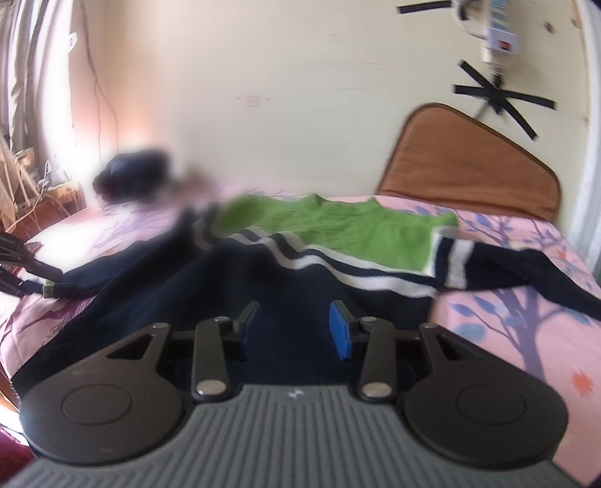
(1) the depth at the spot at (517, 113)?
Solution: approx. 14.2 inches
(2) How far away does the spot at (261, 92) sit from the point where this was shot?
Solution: approx. 20.9 inches
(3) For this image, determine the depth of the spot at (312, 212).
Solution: approx. 18.1 inches
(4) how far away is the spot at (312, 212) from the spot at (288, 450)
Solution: approx. 16.9 inches
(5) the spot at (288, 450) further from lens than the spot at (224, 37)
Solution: no
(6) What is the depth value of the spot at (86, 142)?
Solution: approx. 26.2 inches
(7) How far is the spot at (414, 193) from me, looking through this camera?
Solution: approx. 19.6 inches
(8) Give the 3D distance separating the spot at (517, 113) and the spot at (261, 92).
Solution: approx. 20.4 inches
